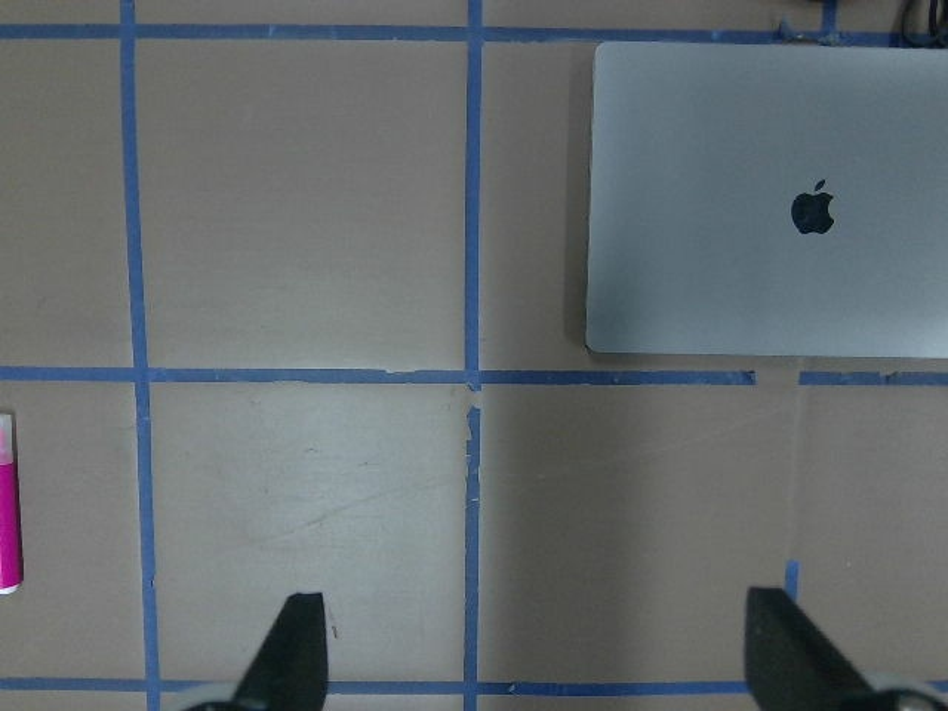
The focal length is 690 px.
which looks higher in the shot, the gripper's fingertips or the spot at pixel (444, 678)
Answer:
the gripper's fingertips
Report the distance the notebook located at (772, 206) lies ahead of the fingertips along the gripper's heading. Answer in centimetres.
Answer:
33.0
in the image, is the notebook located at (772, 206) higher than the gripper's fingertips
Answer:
yes
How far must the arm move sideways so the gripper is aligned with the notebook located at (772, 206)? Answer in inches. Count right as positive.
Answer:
7.6
